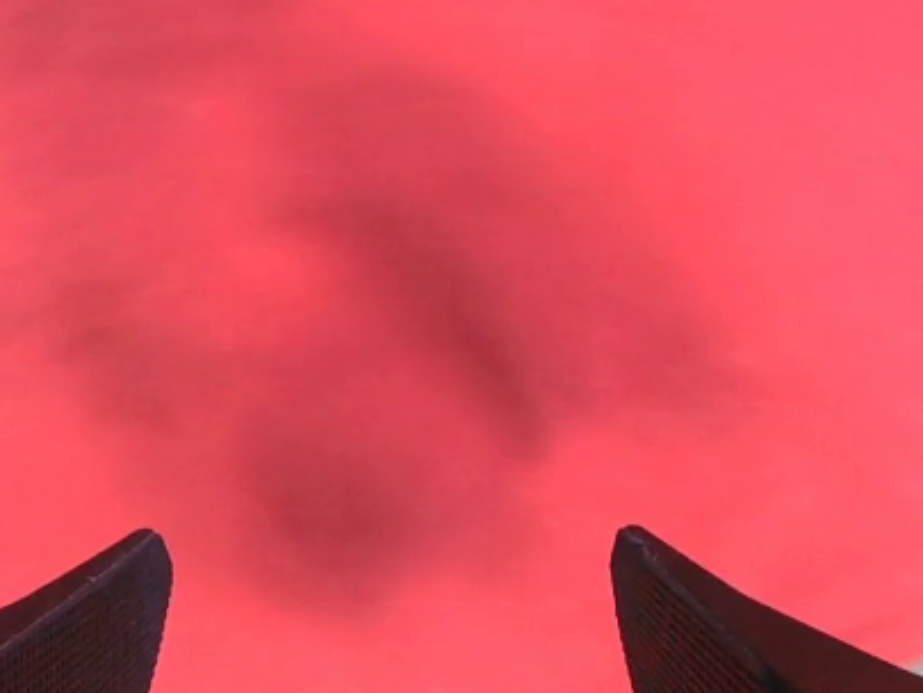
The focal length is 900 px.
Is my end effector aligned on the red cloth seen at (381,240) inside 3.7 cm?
Yep
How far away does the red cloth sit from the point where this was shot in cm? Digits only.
16.2
